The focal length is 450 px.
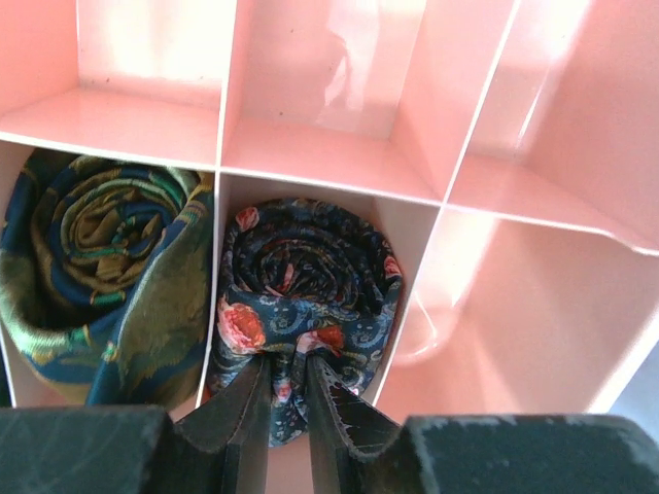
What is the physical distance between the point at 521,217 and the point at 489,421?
0.337 feet

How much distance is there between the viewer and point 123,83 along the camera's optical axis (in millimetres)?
156

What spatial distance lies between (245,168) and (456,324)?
0.497ft

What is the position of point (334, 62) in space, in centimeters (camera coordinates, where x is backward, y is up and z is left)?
(-16.3, 6.7, -0.1)

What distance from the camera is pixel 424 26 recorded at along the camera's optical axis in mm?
158

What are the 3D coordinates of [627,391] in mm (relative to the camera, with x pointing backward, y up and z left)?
(-157, -49, -100)

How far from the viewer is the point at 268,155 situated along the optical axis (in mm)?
126

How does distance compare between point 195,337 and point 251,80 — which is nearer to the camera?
point 195,337

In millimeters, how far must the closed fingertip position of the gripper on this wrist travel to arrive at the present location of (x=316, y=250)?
38

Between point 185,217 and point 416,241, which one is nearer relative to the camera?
point 185,217

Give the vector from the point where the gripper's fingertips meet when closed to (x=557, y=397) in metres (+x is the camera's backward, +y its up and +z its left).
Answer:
(-0.012, -0.014, -0.091)

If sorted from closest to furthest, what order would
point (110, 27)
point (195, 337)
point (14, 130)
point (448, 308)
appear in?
point (14, 130) → point (195, 337) → point (110, 27) → point (448, 308)

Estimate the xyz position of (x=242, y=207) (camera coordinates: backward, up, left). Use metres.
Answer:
(-0.160, 0.014, 0.032)

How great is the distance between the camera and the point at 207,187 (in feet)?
0.382

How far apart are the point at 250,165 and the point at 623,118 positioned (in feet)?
0.384

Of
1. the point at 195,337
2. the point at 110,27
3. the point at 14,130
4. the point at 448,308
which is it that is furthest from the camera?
the point at 448,308

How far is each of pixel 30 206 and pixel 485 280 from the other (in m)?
0.179

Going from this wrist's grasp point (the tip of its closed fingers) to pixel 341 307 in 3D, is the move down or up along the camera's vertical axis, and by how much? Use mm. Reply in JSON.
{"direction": "up", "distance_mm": 19}

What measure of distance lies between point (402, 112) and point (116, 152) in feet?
0.339

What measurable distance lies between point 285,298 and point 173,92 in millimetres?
89

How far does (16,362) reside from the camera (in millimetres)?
133

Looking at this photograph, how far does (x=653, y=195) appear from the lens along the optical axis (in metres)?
0.132

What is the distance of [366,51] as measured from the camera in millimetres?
162

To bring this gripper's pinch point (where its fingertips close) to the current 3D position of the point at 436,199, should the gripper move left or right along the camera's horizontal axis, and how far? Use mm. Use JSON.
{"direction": "right", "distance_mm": 42}

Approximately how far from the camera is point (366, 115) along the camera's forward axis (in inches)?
6.79

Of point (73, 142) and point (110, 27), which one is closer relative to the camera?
point (73, 142)

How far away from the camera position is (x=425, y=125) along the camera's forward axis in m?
0.143
